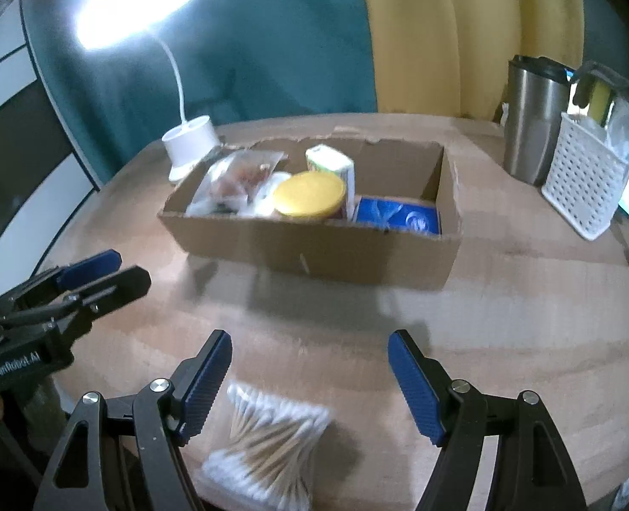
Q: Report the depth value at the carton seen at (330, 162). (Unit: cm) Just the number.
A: 21.2
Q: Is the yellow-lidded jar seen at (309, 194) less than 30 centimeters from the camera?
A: yes
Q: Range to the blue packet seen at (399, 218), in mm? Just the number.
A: 217
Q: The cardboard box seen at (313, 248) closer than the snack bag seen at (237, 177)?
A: yes
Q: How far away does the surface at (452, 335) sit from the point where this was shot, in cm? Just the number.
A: 16.8
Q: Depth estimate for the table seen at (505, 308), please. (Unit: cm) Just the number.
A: 16.9
